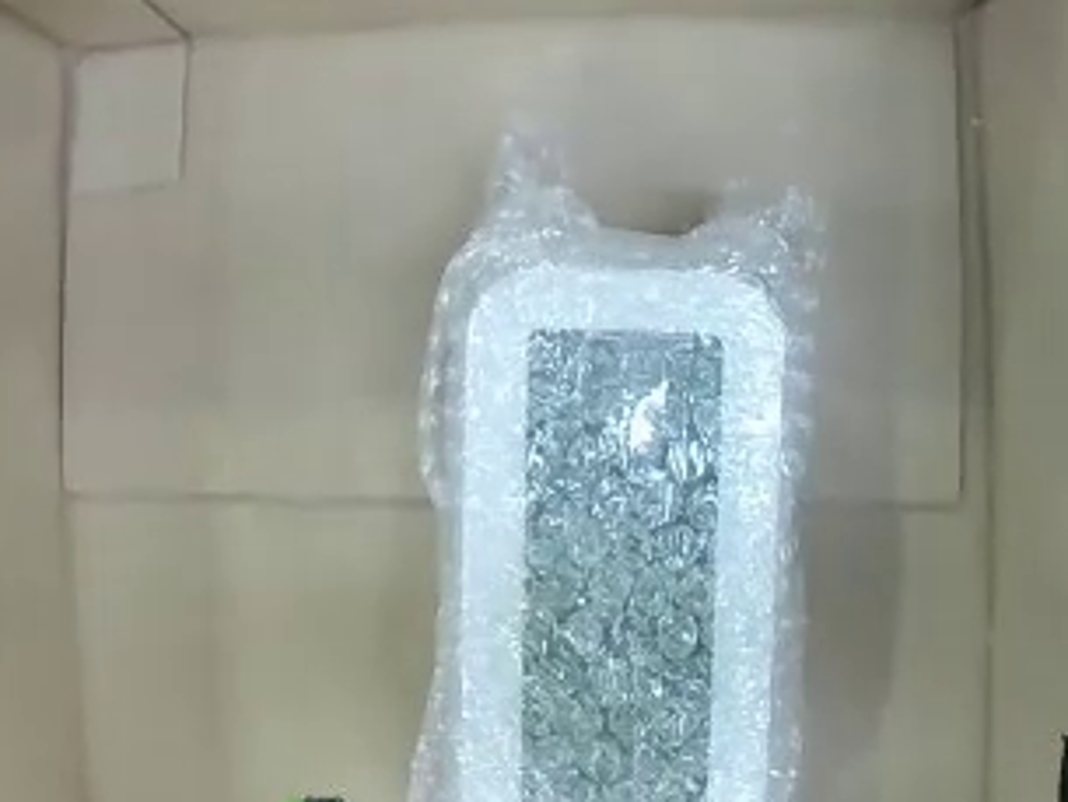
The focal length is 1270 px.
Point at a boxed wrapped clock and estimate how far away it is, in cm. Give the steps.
Position in the image: (625, 597)
Edge pixels: (445, 557), (792, 567)
Size in pixels = √((792 - 445)² + (567 - 557)²) = 347 px
Physical size ≈ 7.4 cm
Depth = focal length · physical size / size in pixels = 1270 · 7.4 / 347 = 27.1 cm
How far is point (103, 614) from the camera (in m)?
0.325
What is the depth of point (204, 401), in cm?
32.1
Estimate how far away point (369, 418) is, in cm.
31.8
